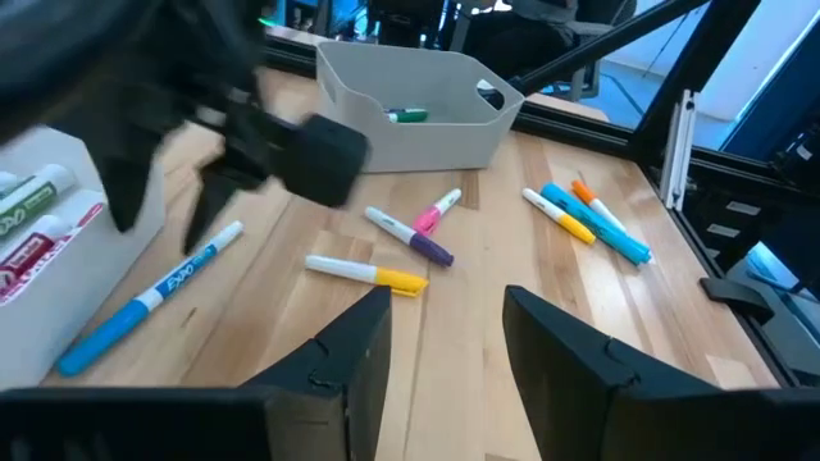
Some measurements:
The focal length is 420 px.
If the column index for the green marker at (32, 196) were accidentally copied from the orange marker at (582, 191), would it be too small or too large, with columns numbered left to right? -> too large
Would pushing the orange marker at (582, 191) toward the green marker at (32, 196) send it rightward in this image? -> no
If you ran a tape measure from the lens to each object, which of the orange marker at (582, 191) or the green marker at (32, 196) would give the larger reading? -> the orange marker
